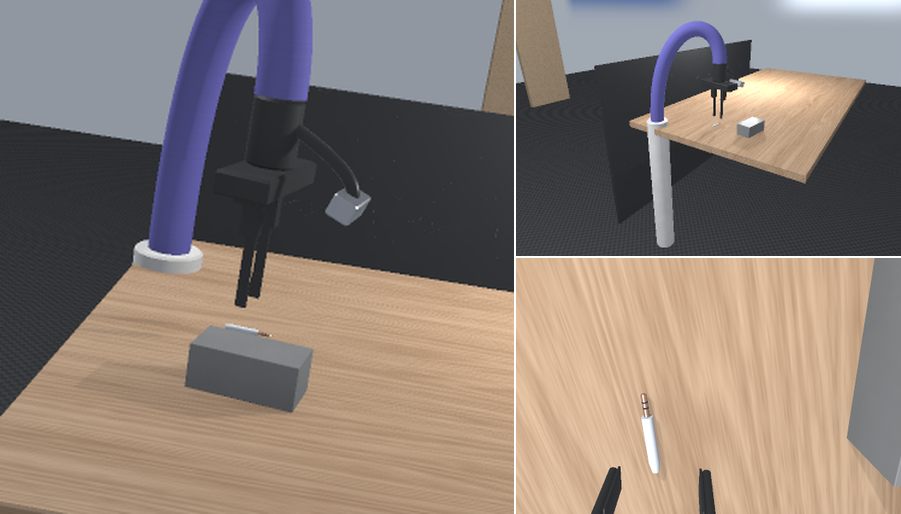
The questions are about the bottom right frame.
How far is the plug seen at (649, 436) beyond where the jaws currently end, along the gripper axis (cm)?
3.3 cm forward.
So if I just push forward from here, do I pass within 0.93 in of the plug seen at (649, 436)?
Yes.
